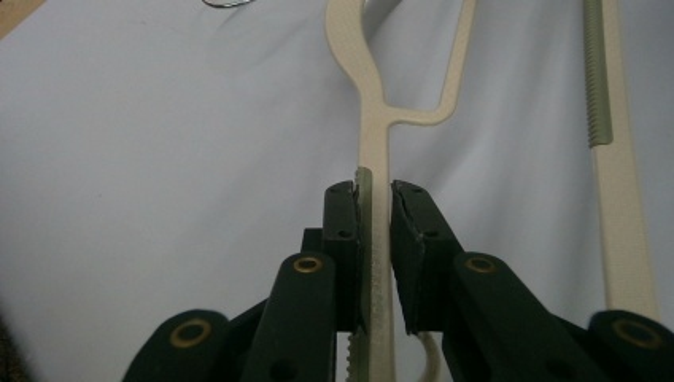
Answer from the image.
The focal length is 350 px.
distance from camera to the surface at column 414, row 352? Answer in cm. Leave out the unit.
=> 11.9
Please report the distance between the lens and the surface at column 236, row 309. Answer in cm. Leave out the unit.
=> 15.5
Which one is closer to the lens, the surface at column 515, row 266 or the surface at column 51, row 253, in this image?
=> surface at column 515, row 266
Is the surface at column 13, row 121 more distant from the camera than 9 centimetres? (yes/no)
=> Yes
